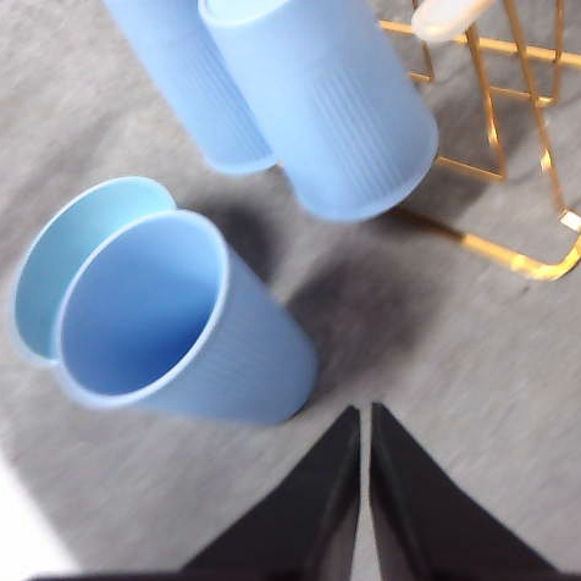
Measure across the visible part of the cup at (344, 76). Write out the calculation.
Actual span ≈ 6.8 cm
Opposite edges: (257, 124), (394, 50)
Apparent span = √((394 − 257)² + (124 − 50)²) = 156 px
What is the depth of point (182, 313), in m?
0.294
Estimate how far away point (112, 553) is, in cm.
30.3
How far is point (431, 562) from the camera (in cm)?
6.7
